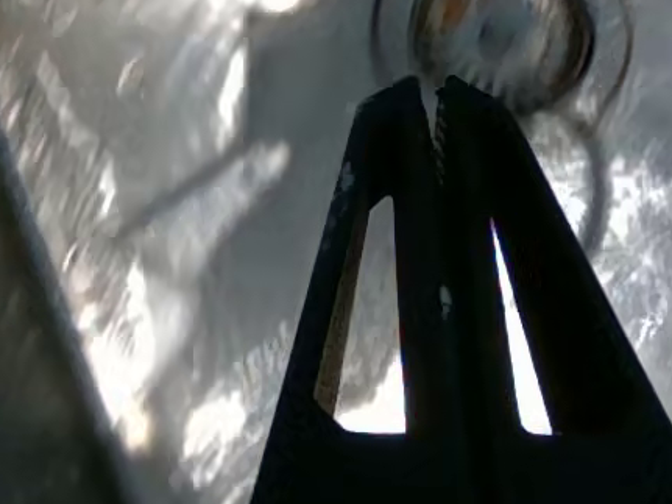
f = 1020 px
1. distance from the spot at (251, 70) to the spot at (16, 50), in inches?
Approx. 4.6 inches.
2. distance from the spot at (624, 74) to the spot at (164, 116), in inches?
Approx. 8.8 inches.
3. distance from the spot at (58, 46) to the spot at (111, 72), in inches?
Approx. 1.2 inches.
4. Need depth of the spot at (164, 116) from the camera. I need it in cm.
Approx. 49.4 centimeters.
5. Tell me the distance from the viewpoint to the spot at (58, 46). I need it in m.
Approx. 0.494 meters.
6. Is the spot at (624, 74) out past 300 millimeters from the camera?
Yes.
